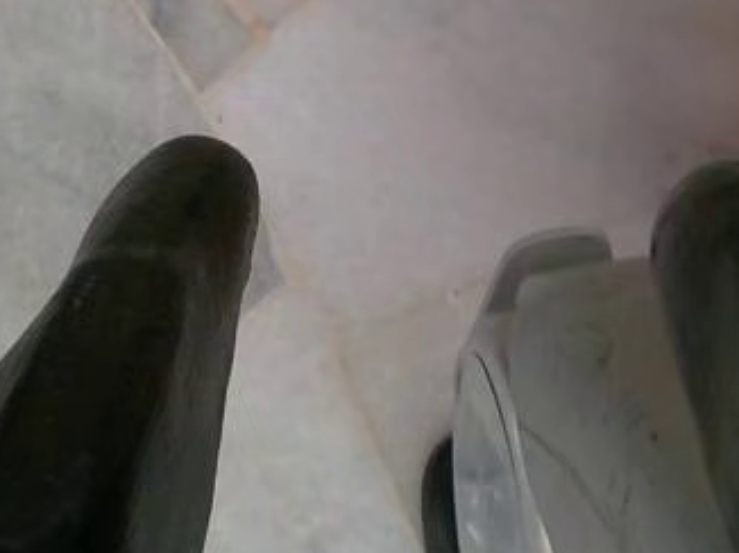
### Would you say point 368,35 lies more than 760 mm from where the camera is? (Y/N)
N

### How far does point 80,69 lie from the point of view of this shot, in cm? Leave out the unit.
59.2

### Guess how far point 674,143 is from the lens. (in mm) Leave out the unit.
581

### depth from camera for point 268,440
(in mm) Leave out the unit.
563

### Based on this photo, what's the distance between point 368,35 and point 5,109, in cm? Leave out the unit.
23.9

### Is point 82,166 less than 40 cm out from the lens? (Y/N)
N

